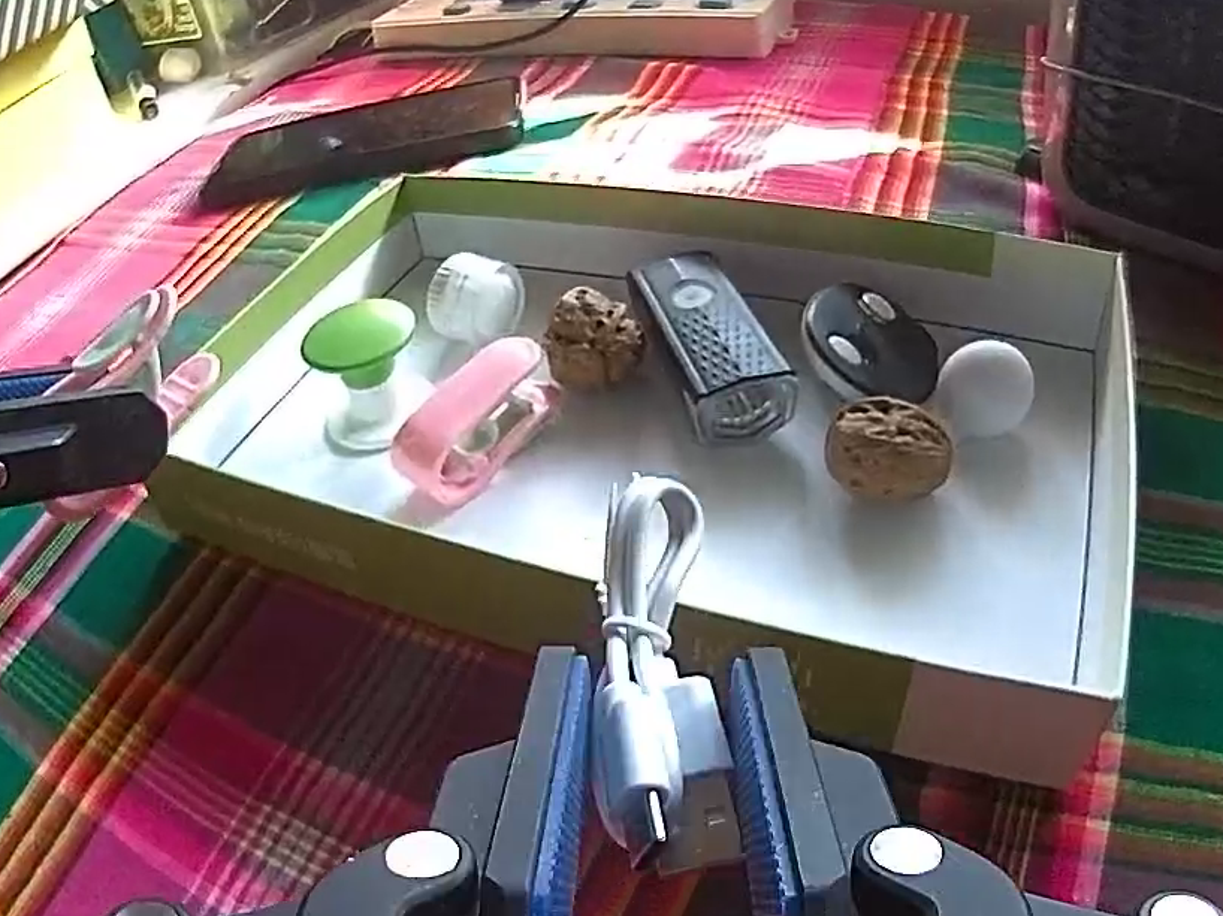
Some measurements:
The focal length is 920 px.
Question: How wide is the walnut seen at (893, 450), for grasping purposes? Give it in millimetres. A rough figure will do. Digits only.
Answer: 30

